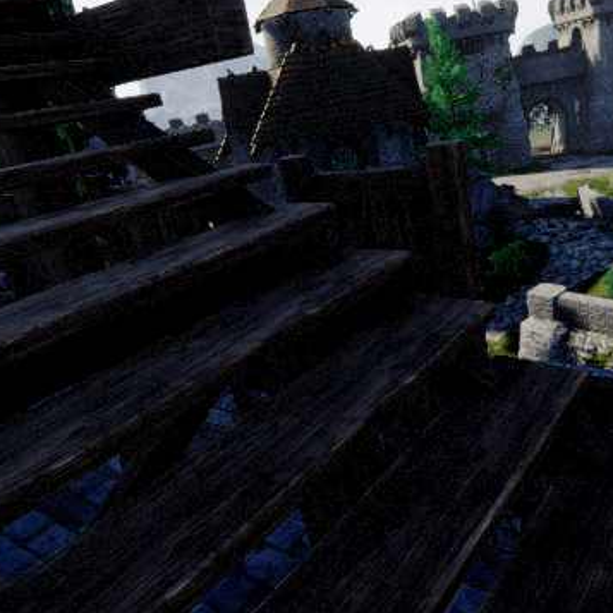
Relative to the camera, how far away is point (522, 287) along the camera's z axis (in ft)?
68.6

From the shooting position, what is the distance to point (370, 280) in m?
1.91

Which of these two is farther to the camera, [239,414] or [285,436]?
[239,414]

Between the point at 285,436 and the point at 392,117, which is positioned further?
the point at 392,117

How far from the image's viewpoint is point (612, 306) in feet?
51.3

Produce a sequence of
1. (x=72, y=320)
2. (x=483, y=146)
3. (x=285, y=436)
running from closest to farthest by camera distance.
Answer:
(x=285, y=436), (x=72, y=320), (x=483, y=146)

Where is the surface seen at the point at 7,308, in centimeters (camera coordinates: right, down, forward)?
(-85, 0, 175)

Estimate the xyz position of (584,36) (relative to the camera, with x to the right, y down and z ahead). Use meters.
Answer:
(31.67, -30.73, 57.22)

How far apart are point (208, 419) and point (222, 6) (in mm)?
3320

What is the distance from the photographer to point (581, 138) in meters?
61.4

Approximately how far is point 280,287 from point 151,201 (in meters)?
0.56

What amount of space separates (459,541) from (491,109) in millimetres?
63633

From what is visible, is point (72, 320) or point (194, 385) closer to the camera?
point (194, 385)

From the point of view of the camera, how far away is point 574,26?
5884 cm

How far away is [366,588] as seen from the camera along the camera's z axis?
1221 millimetres

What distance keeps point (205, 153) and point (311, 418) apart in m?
64.1

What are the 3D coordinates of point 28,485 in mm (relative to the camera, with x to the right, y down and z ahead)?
(-547, 356, 1222)

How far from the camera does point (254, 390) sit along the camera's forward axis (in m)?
4.39

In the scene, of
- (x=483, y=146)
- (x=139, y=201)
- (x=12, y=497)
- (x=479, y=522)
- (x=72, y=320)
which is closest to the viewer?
(x=12, y=497)

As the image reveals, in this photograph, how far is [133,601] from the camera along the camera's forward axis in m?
1.09

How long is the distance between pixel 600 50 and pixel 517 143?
13220mm

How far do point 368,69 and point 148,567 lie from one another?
78.0 ft

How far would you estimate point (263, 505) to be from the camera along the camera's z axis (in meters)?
1.23
